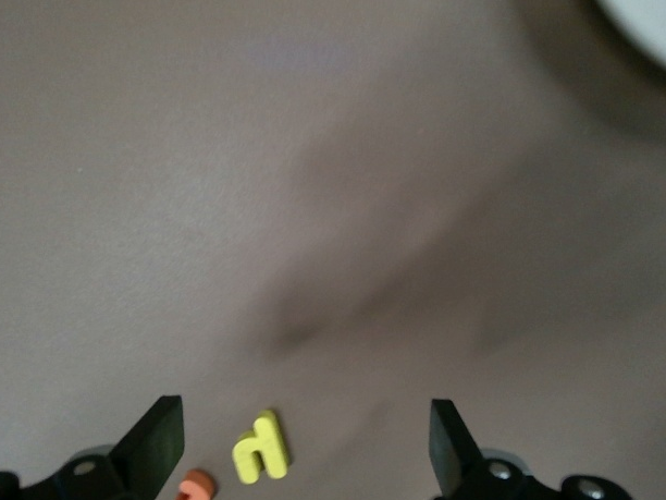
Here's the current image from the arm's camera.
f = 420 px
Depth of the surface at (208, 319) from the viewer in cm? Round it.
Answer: ~20 centimetres.
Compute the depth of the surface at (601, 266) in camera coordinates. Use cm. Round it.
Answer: ~18 centimetres.
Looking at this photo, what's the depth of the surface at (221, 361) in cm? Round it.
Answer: ~20 centimetres.
